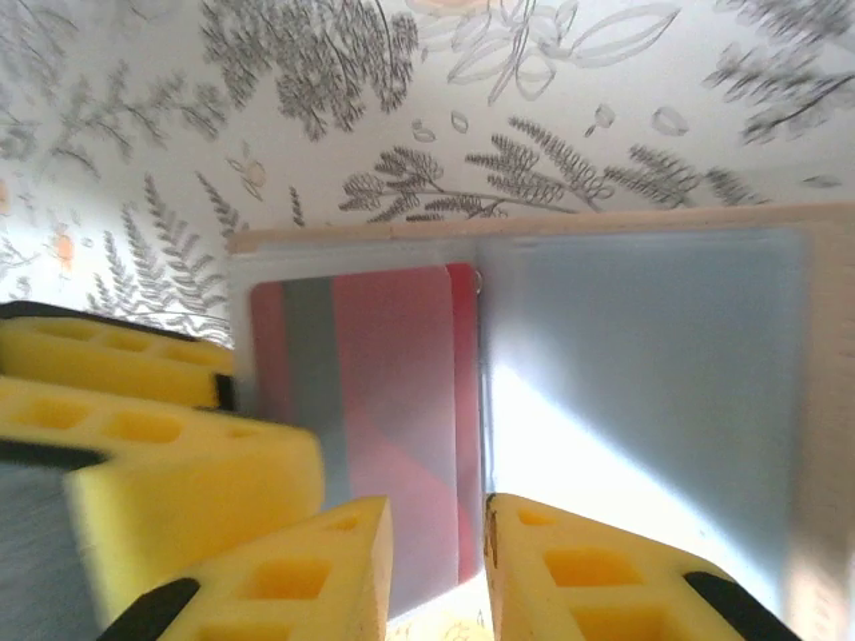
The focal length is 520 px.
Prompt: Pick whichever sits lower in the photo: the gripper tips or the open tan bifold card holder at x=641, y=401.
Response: the gripper tips

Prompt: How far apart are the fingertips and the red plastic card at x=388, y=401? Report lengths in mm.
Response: 27 mm

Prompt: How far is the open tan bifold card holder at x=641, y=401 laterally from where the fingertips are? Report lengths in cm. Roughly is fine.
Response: right 4 cm

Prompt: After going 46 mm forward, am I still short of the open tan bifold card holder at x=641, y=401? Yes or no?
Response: no

